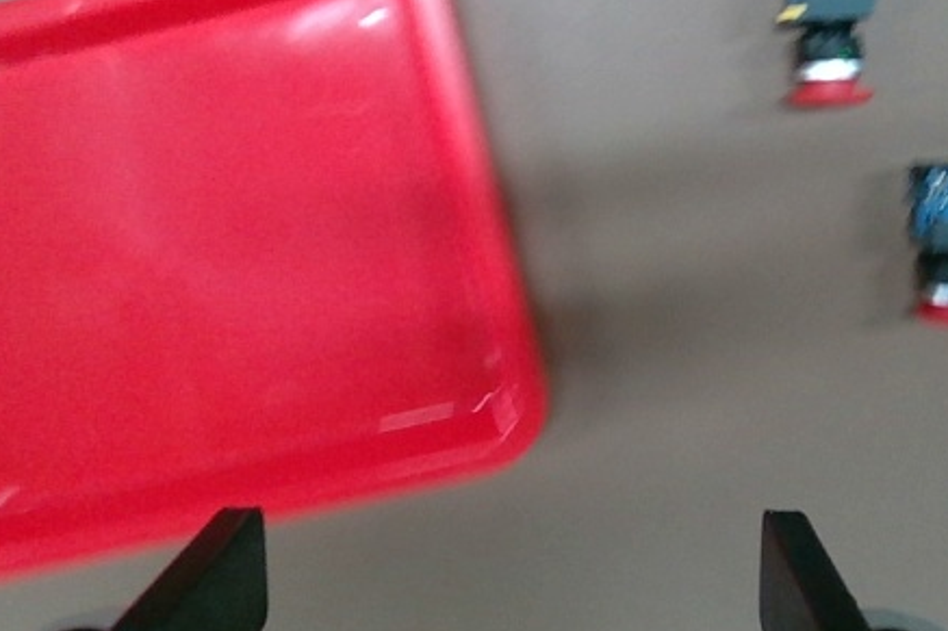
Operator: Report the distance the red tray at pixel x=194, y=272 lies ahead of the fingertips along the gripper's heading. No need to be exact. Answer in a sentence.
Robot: The along-axis distance from the fingertips to the red tray works out to 25 centimeters.
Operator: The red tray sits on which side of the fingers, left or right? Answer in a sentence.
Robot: Measured against the claw, the red tray lies left.
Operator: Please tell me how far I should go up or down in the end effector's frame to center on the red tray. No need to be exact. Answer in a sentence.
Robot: In the gripper's frame, the red tray sits relative to its pointing line, up or down, at 1 centimeter up.
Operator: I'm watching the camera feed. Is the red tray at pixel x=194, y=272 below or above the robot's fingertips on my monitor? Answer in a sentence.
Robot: The red tray at pixel x=194, y=272 appears above the robot's fingertips in the picture.
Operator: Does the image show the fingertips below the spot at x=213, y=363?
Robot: Yes.
